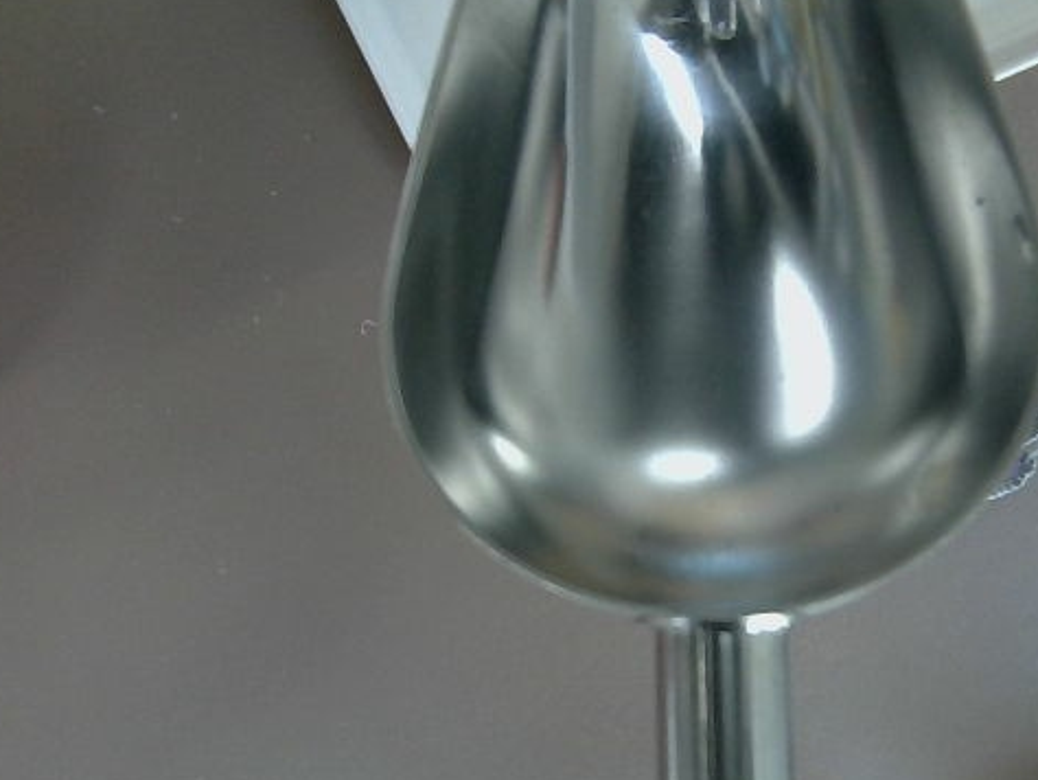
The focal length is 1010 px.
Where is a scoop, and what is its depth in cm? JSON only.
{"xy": [717, 283], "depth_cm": 11.4}
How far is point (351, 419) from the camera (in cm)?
33.3
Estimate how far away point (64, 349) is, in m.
0.316
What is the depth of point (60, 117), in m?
0.290
